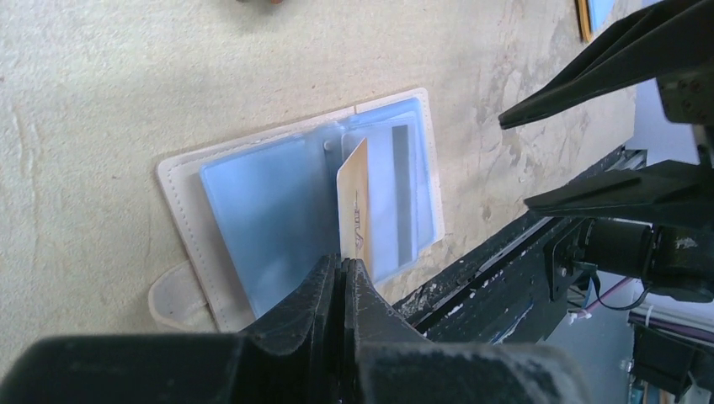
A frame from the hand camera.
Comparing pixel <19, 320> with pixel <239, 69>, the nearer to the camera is pixel <19, 320>.
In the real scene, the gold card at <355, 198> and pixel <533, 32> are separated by 27.1 cm, point to point.
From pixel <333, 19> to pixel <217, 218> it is 11.3 cm.
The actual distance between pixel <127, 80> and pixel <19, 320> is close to 8.7 cm.
